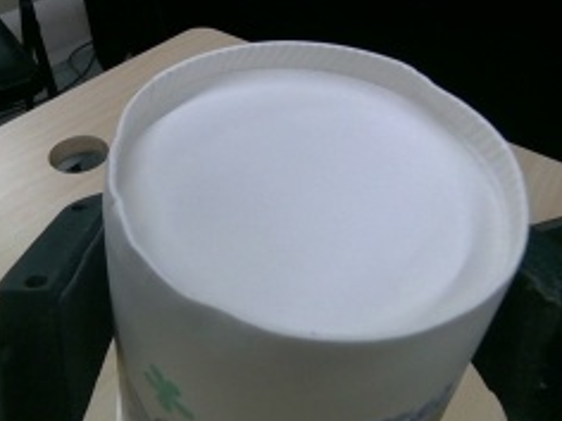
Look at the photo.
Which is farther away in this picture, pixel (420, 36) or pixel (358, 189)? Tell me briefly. Farther: pixel (420, 36)
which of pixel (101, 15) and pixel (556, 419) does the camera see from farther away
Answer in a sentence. Pixel (101, 15) is deeper.
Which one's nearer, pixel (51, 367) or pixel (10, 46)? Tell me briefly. Pixel (51, 367).
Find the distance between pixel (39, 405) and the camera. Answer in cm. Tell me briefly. Estimated at 7 cm.
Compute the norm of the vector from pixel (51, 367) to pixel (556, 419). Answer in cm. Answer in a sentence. It's about 7 cm.
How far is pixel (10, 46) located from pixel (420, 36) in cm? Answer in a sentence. My estimate is 77 cm.
